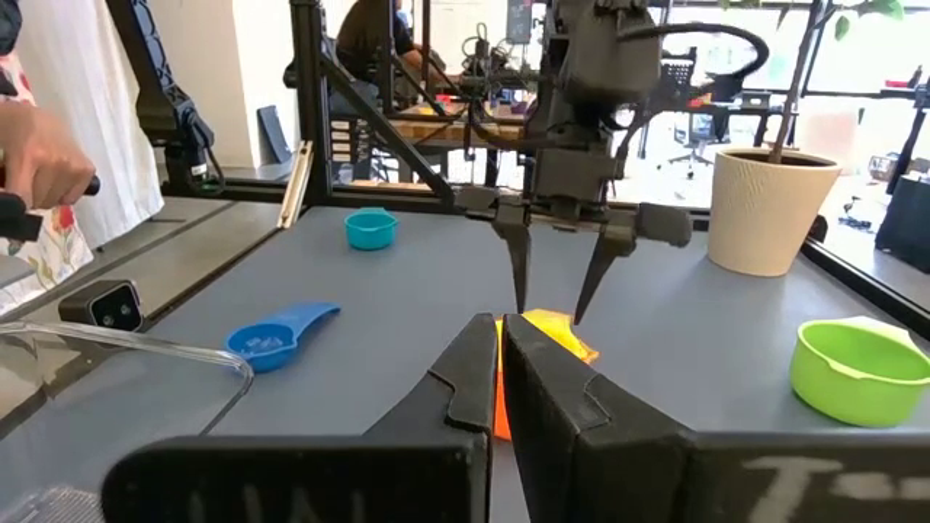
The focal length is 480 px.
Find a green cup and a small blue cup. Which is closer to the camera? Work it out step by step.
Green cup: at (858, 376), depth ≈ 32.4 cm
Small blue cup: at (369, 223), depth ≈ 66.1 cm
Depths: 32.4 < 66.1
Closer to the camera: green cup
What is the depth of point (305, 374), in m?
0.376
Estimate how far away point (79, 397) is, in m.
0.340
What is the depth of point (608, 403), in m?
0.068
